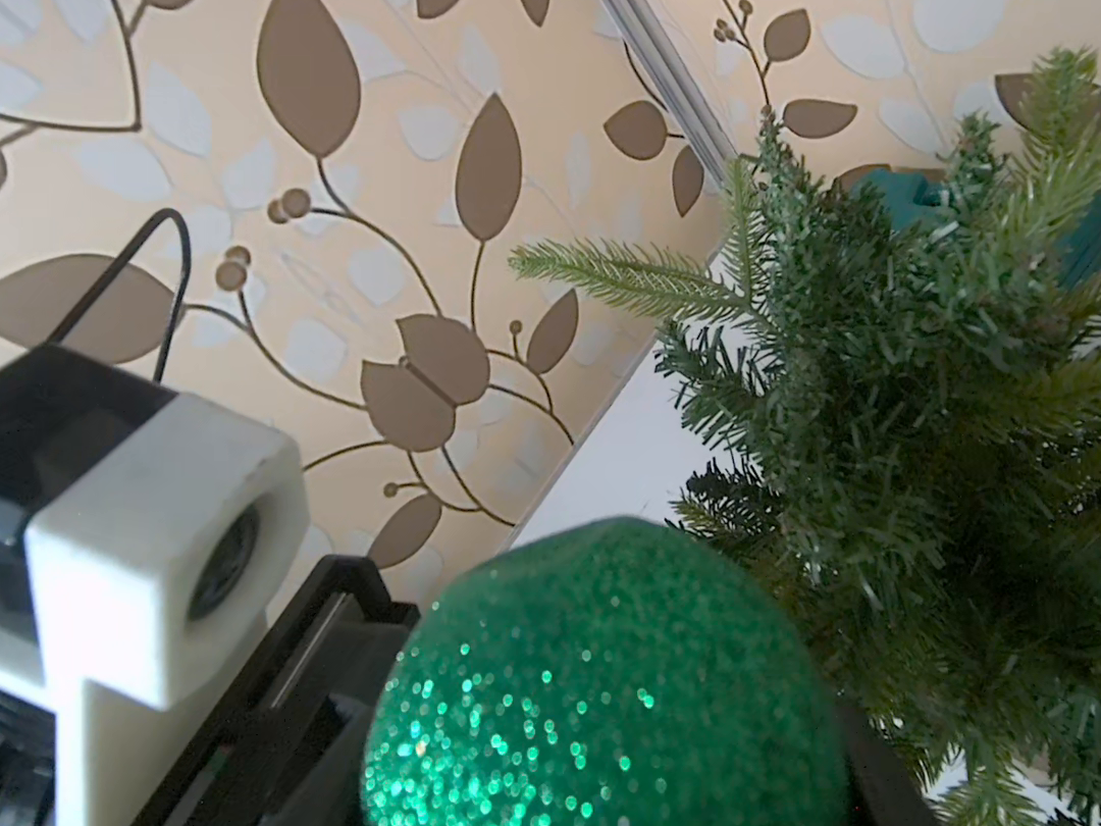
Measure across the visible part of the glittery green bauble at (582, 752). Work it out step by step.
True size ≈ 5.0 cm
Edges: (367, 752), (841, 752)
Size in the image = 841 − 367 = 474 px
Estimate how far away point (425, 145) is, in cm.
73.4
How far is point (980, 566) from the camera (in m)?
0.254
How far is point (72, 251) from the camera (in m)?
0.594
